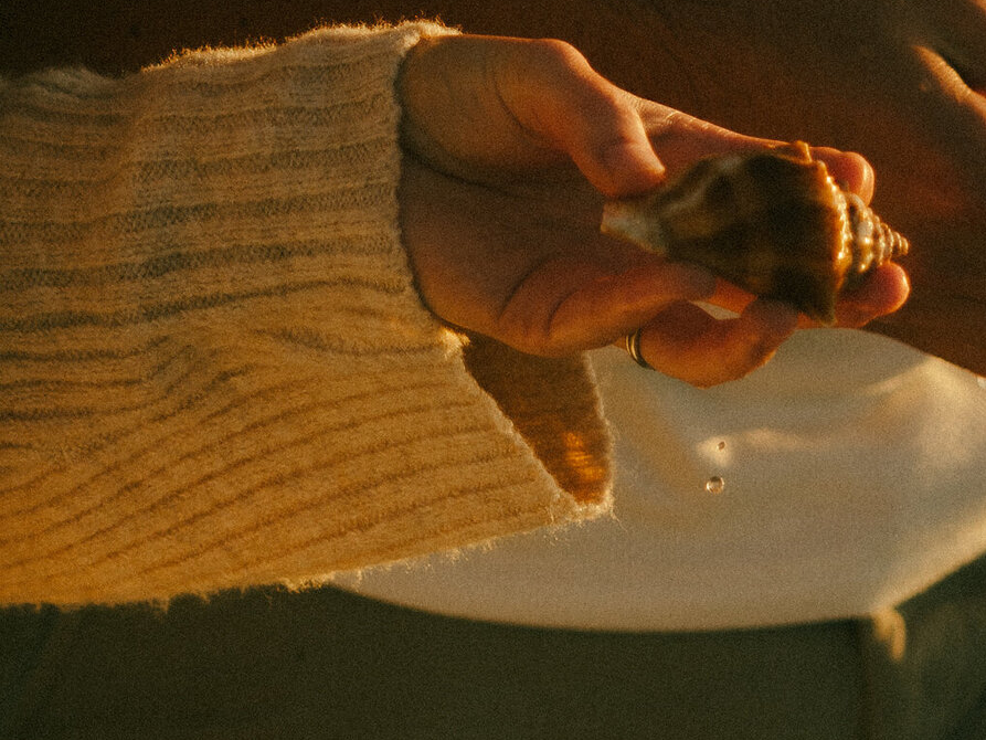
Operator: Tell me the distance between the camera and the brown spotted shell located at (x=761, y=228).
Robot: 28.1 inches
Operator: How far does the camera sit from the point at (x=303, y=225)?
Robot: 30.5 inches
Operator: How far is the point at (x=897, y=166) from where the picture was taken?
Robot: 31.8 inches
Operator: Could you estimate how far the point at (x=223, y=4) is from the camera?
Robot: 34.8 inches
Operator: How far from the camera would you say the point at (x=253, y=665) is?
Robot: 37.8 inches
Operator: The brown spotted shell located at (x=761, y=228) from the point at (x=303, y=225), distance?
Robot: 5.4 inches
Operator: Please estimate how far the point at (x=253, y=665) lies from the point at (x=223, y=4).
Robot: 9.1 inches
